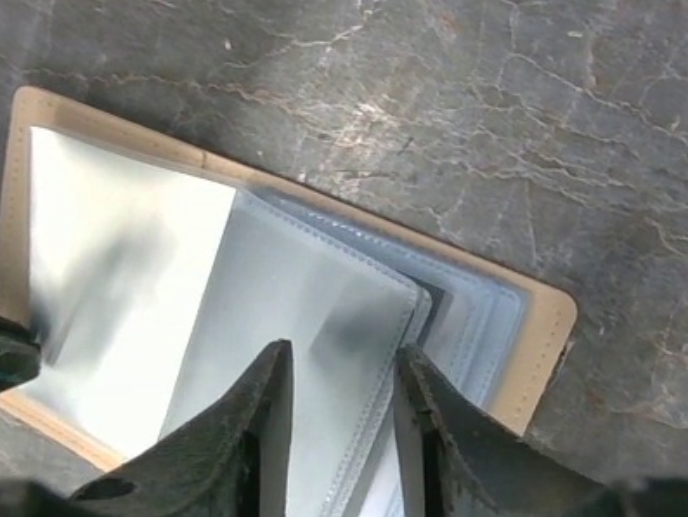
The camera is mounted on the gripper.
[request] Which sits closer to the camera, the surface at [572, 347] or the surface at [70, 198], in this frame?
[reply] surface at [572, 347]
[request] I need to know which of the surface at [12, 18] and the surface at [602, 19] is farther from the camera.
[reply] surface at [12, 18]
[request] How far is the surface at [382, 353] from where the picture was taken in inches?
[reply] 6.7
[request] Report the depth value at the surface at [652, 464]. (Unit: inches)
[reply] 6.3
